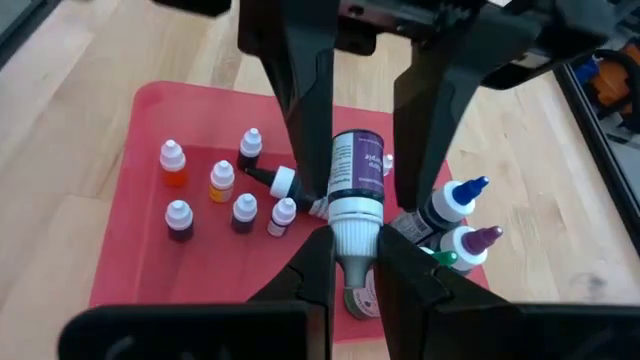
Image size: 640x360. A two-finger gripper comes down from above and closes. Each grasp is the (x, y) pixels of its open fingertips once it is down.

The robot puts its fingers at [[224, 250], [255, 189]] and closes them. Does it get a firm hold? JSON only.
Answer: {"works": true}

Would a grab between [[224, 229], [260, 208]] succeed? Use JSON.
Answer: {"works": true}

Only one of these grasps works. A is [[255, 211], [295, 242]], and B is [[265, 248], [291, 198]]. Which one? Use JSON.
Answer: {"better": "B", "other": "blocked"}

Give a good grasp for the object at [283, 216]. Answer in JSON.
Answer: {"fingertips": [[270, 199], [287, 246]]}

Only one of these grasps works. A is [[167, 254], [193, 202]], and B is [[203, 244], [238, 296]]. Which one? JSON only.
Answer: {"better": "A", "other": "misses"}

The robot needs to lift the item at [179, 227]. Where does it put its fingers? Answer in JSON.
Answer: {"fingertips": [[153, 232], [208, 222]]}

